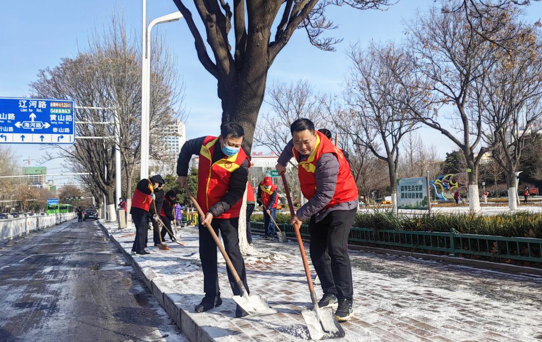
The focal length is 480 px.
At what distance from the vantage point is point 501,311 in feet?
13.4

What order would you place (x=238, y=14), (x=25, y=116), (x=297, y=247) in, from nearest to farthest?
(x=238, y=14) < (x=297, y=247) < (x=25, y=116)

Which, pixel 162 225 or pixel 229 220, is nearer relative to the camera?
pixel 229 220

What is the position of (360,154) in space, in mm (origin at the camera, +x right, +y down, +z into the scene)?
(5121, -928, 27204)

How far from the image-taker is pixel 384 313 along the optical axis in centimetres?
395

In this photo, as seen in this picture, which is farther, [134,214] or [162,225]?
[162,225]

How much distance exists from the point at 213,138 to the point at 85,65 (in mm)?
22747

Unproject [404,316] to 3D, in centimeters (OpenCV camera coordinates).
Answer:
(107, 117, 380)

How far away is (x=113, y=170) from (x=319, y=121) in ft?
57.1

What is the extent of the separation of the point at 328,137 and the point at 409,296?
178cm

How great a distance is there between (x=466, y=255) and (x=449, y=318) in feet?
14.2

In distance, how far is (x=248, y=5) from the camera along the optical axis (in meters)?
7.24

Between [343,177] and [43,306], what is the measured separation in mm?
3738

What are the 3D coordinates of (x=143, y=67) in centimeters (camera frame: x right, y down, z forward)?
(-445, -362, 1682)

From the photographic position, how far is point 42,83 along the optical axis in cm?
2716

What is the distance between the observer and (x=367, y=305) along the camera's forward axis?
426cm

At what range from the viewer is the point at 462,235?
7686mm

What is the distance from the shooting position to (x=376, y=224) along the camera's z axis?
32.8 feet

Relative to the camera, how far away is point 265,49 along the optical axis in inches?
288

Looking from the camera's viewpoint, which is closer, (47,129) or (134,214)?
(134,214)

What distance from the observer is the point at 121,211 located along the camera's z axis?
72.5ft

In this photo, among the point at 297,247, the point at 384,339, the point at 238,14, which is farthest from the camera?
the point at 297,247

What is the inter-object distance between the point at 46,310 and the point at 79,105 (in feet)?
75.1
